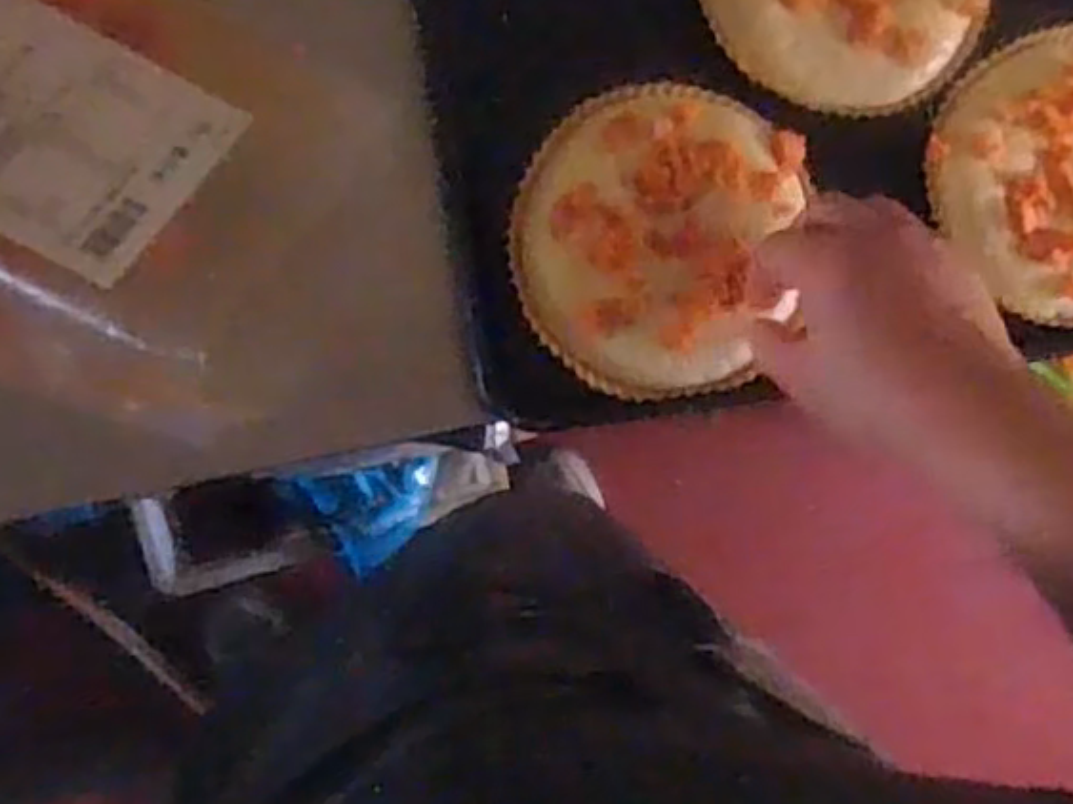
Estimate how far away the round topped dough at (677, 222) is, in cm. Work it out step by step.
Edges: (659, 82), (659, 401)
Physical size ≈ 15.4 cm
Apparent size = 401 - 82 = 319 px
Focal length ≈ 1180 px
Depth = focal length · physical size / apparent size = 1180 · 15.4 / 319 = 57.0 cm
